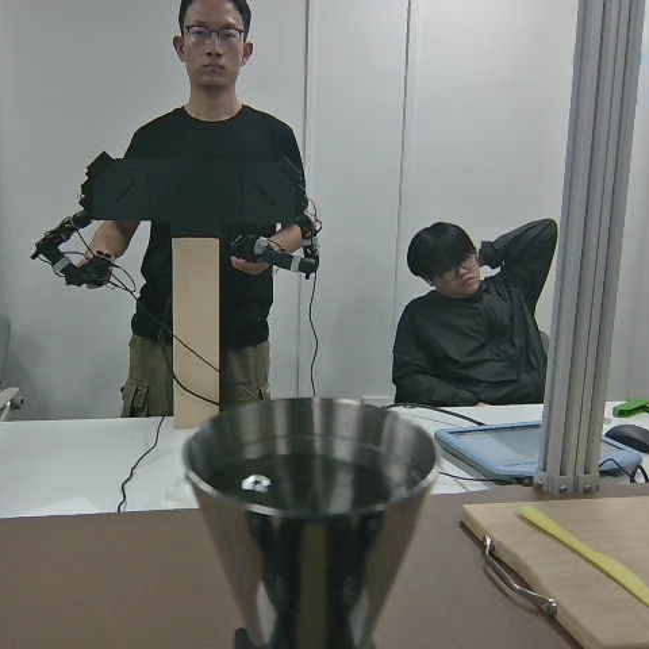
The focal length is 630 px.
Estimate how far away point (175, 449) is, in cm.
118.5
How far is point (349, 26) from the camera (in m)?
2.513
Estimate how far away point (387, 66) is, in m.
2.559
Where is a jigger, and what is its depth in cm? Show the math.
Position in the image: (315, 526)
Edges: (207, 523), (414, 523)
Apparent span = 414 - 207 = 207 px
Physical span: about 7.3 cm
Distance from the camera = focal length * physical span / apparent span = 630 * 7.3 / 207 = 22.2 cm
